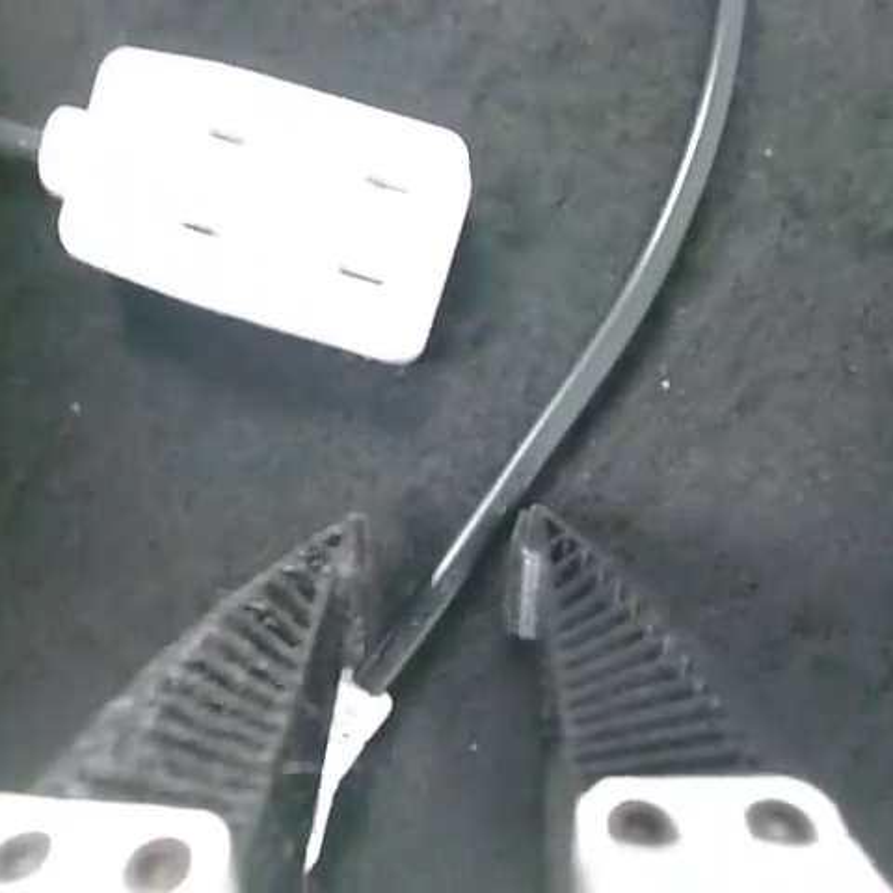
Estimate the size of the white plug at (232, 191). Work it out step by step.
Actual span ≈ 5.3 cm
Endpoints: (43, 135), (452, 256)
Span in the image = √((452 - 43)² + (256 - 135)²) = 427 px
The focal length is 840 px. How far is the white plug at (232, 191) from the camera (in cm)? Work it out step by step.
Distance from the camera = focal length × actual span / span in the image = 840 × 5.3 / 427 = 10.4 cm
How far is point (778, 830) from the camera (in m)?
0.073
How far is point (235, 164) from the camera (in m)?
0.101
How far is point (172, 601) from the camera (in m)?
0.130
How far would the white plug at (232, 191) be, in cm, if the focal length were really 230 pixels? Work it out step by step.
Distance from the camera = focal length × actual span / span in the image = 230 × 5.3 / 427 = 2.9 cm
